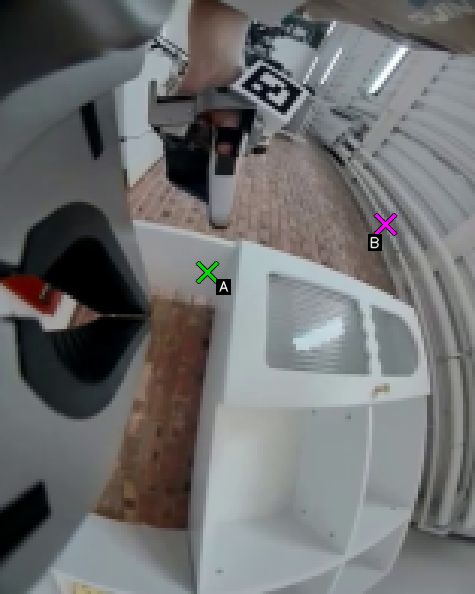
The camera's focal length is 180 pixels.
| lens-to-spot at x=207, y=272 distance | 0.448 metres. |
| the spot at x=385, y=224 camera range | 1.236 metres. |
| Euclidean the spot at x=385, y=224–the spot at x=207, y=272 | 1.671 metres. |
